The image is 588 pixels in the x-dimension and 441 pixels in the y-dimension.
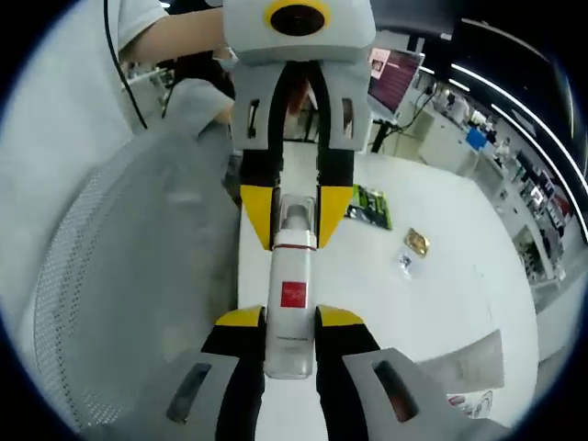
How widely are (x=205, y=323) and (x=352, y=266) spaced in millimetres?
240

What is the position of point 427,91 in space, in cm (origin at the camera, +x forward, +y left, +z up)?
(308.9, -338.1, 321.5)

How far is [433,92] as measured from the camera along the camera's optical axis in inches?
116.29

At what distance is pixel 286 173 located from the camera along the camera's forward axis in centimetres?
43.6

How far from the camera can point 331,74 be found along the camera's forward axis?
9.1 cm

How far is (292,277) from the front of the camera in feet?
0.36

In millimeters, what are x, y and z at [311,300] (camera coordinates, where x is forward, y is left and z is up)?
(105, -12, -46)

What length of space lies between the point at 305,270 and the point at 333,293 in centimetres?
18.5

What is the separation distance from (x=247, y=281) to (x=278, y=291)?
174mm

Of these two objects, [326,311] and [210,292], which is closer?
[326,311]

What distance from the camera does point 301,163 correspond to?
0.47 m

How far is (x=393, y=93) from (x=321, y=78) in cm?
55.3

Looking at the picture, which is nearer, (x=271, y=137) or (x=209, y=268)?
(x=271, y=137)

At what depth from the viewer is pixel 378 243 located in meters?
0.34

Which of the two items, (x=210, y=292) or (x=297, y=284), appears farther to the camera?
(x=210, y=292)

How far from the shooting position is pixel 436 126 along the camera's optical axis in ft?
6.45

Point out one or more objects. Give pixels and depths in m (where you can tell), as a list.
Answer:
- gold sachet [418,242]: 0.359 m
- mesh wall [119,276]
- green packet [369,207]: 0.400 m

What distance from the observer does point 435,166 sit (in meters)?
2.16
